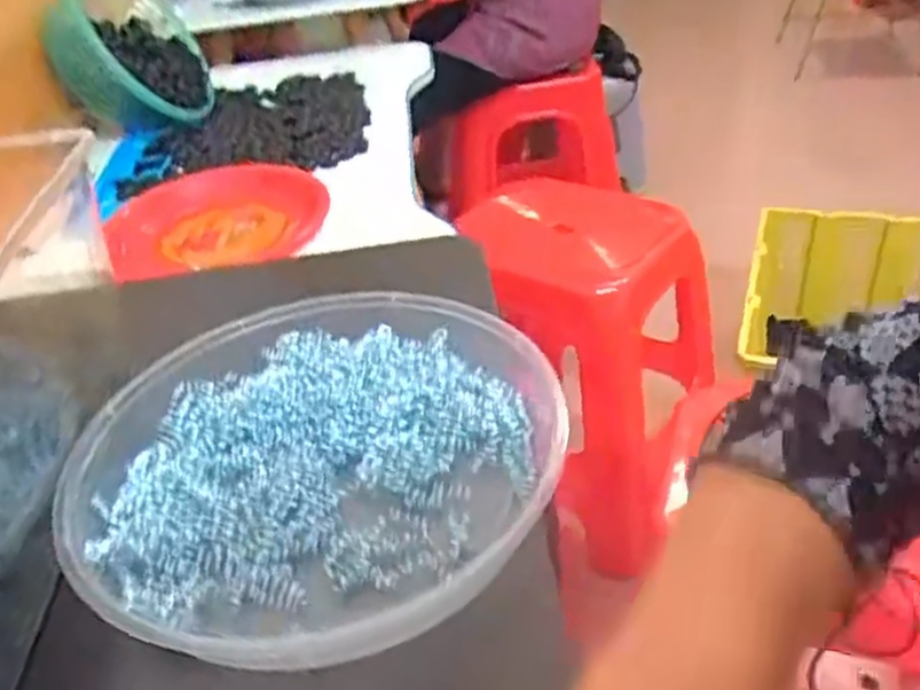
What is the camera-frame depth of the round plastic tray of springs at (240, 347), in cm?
41.5
